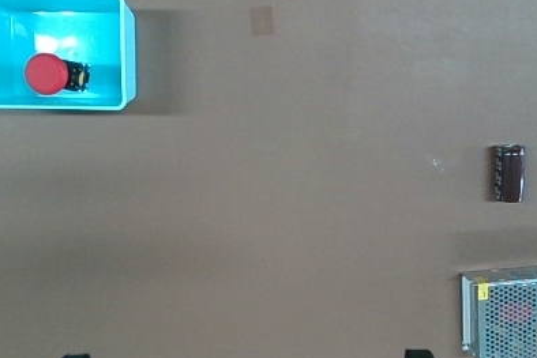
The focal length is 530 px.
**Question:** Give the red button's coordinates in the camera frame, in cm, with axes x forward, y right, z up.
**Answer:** (48.2, -22.0, 8.7)

